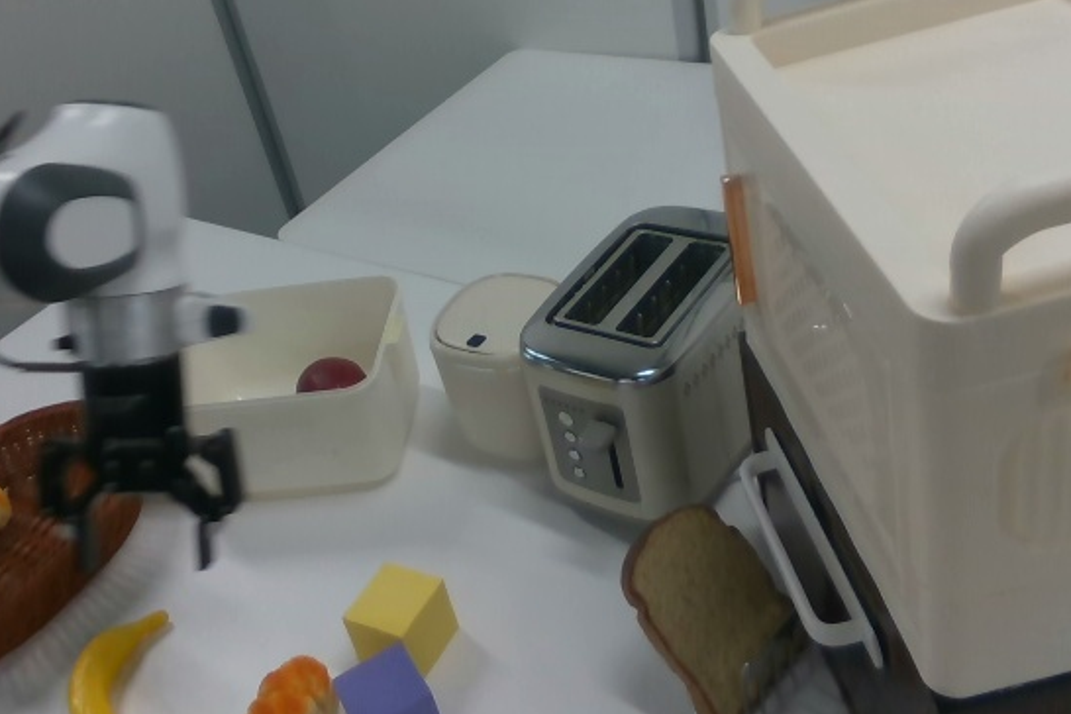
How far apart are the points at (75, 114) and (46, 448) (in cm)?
25.2
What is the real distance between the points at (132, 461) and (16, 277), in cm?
19.8
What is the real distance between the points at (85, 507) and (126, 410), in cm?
9.7
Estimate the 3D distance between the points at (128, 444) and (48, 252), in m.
0.196
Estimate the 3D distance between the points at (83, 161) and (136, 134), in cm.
5.0
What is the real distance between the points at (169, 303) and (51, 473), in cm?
16.3
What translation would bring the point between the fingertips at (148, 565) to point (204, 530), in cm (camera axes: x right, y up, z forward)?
4.7, 3.0, -1.7
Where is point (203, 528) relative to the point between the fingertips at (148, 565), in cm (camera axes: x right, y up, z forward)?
4.7, 3.3, -2.1
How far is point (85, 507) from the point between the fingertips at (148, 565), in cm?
6.6
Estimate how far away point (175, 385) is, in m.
0.870
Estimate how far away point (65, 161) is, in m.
0.771
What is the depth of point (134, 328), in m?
0.832
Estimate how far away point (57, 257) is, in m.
0.744
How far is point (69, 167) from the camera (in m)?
0.768
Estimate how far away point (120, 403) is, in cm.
84.4
